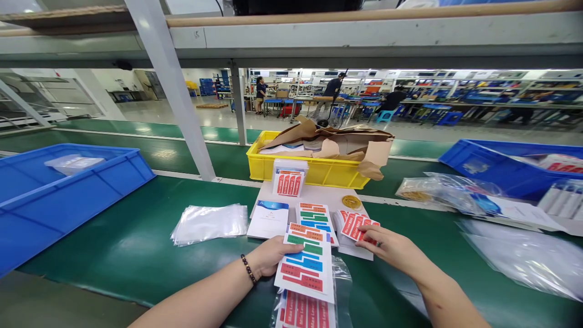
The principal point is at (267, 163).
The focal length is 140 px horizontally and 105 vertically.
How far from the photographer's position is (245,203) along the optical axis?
1.608 ft

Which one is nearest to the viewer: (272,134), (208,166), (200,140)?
(200,140)

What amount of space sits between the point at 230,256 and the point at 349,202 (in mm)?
416

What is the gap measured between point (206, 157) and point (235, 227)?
319 millimetres

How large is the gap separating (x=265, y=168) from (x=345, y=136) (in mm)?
364

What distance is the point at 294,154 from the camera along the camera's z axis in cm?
52.4

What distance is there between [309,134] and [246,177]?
349mm

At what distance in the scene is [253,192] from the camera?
533 millimetres

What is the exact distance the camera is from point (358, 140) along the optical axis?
574 millimetres

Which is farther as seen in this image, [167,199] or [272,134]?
[272,134]

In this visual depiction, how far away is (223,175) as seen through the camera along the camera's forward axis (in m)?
0.63

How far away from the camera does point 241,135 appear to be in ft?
2.93

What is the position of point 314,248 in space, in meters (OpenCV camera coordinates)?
(0.098, 0.235, 0.298)

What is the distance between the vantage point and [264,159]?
526 millimetres

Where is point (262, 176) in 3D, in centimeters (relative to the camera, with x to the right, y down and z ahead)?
(-1.9, 6.8, 59.4)

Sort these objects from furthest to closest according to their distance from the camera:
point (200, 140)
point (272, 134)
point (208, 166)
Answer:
1. point (272, 134)
2. point (208, 166)
3. point (200, 140)

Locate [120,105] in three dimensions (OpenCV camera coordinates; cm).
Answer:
(-662.7, -349.4, 643.2)

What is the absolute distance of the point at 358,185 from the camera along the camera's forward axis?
556mm

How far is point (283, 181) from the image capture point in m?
0.50

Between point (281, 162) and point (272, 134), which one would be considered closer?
point (281, 162)

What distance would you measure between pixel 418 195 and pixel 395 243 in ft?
1.35

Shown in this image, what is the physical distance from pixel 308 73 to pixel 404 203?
4.72m

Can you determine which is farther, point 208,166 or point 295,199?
point 208,166
